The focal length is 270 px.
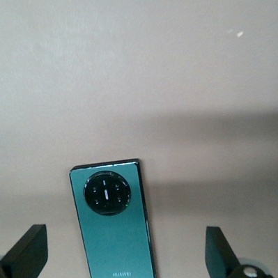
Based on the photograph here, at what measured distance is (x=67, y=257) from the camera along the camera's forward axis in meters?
0.303

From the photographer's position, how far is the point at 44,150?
28.0 centimetres

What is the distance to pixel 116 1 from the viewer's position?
24.3 centimetres

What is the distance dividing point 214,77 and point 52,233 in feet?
0.775

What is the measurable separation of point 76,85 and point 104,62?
0.035m

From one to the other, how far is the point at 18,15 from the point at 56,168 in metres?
0.152

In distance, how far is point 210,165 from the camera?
268mm

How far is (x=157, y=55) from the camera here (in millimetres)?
250

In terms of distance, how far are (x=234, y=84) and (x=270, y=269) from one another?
20.1 cm

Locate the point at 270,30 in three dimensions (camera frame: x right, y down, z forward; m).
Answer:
(0.119, -0.098, 0.238)

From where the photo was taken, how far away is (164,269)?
297 millimetres

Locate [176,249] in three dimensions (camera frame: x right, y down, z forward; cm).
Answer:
(4.0, 11.9, 29.0)

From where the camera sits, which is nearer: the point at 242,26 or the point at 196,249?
the point at 242,26

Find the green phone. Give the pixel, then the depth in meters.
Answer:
(114, 235), 0.281 meters

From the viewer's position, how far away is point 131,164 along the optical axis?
264mm

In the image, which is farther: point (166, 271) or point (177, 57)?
point (166, 271)

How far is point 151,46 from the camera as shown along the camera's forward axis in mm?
249

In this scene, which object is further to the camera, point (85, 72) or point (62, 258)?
point (62, 258)
